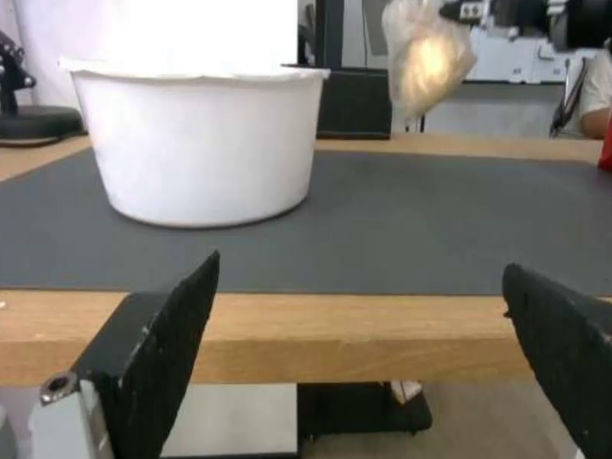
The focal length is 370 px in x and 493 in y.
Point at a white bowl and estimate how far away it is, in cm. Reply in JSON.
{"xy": [200, 149], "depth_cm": 27.9}
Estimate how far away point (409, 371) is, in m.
0.22
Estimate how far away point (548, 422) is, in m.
1.30
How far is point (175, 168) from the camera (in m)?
0.28
